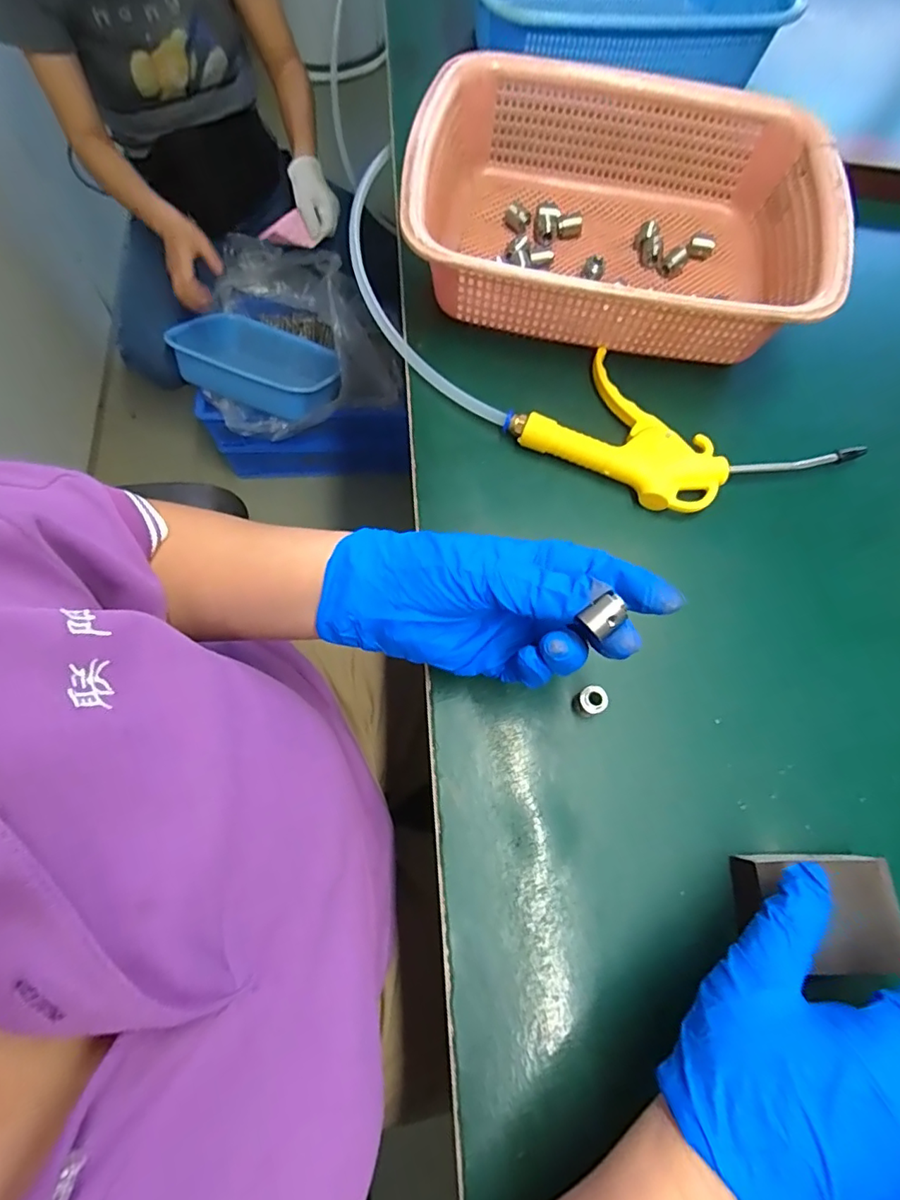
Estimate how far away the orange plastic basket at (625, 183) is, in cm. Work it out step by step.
Opposite edges: (399, 177), (854, 245)
Actual size ≈ 33.6 cm
Size in the image = √((854 - 399)² + (245 - 177)²) = 460 px
Focal length ≈ 550 px
Depth = focal length · actual size / size in the image = 550 · 33.6 / 460 = 40.2 cm
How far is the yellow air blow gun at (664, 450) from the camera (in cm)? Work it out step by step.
Opposite edges: (509, 423), (864, 452)
Actual size ≈ 24.5 cm
Size in the image = √((864 - 509)² + (452 - 423)²) = 356 px
Depth = focal length · actual size / size in the image = 550 · 24.5 / 356 = 37.9 cm
